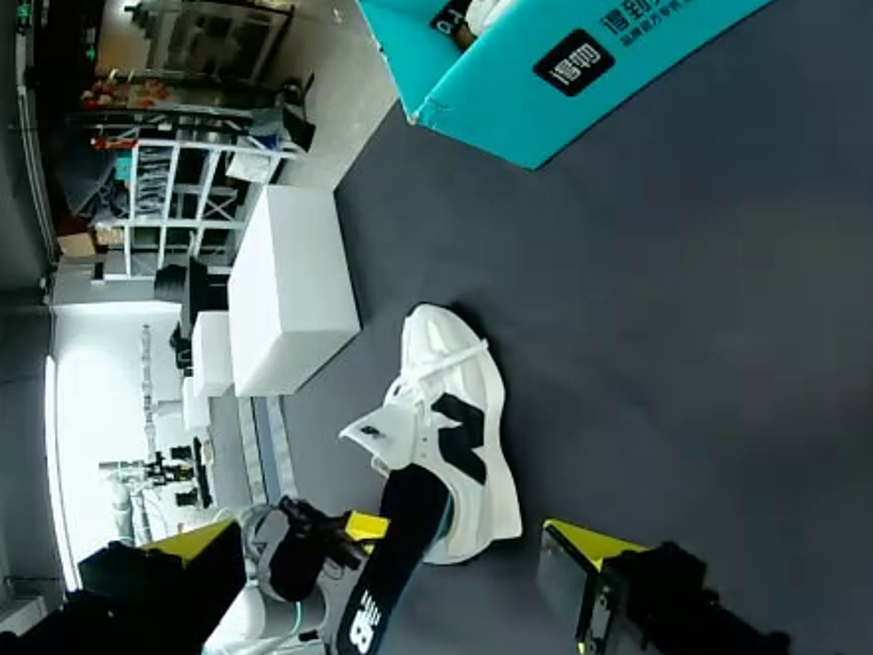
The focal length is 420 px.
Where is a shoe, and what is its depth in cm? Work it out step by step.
Pixel: (435, 423)
Endpoints: (401, 370), (514, 537)
Size in the image = sqrt((514 - 401)**2 + (537 - 370)**2) = 202 px
Actual size ~ 21.3 cm
Depth = focal length * actual size / size in the image = 420 * 21.3 / 202 = 44.3 cm
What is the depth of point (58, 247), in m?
3.857
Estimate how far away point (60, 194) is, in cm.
324.0
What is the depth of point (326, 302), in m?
0.667
